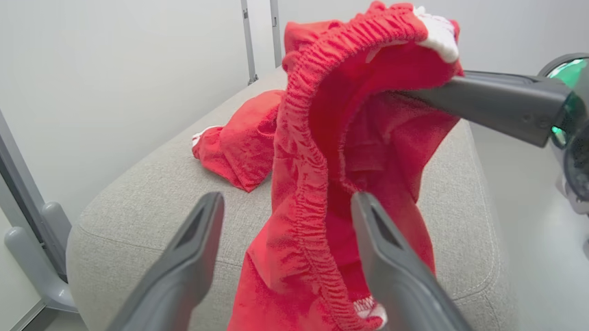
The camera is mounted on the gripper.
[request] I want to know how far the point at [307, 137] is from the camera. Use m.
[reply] The camera is 0.122 m from the point at [307, 137].
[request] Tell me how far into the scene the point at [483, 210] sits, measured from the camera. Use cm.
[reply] Its depth is about 38.1 cm.
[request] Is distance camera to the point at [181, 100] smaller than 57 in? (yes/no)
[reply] yes
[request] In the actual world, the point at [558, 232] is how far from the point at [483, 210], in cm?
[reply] Close to 60.4 cm.
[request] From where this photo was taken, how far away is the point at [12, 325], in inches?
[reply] Approximately 23.1 in.
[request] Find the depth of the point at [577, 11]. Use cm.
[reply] About 101.0 cm from the camera.
